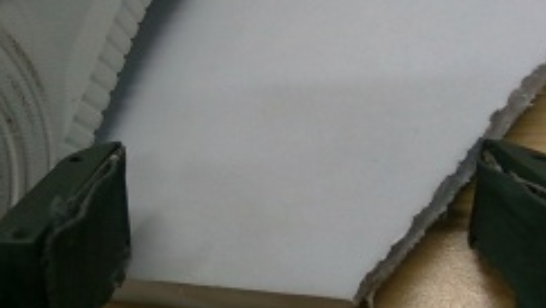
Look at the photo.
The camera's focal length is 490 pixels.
From the lens, pixel (x=250, y=70) is about 5 in away.
Pixel (x=30, y=138) lies at roughly 4 in from the camera.
Looking through the camera, pixel (x=511, y=306) is about 4 in away.
The distance separating pixel (x=511, y=306) and pixel (x=124, y=133) is roughly 4 in.
Looking at pixel (x=515, y=118) and pixel (x=342, y=5), the camera sits closer to pixel (x=515, y=118).
The depth of pixel (x=124, y=133) is 5 in.
The estimated depth of pixel (x=144, y=147) from the camera is 5 in.
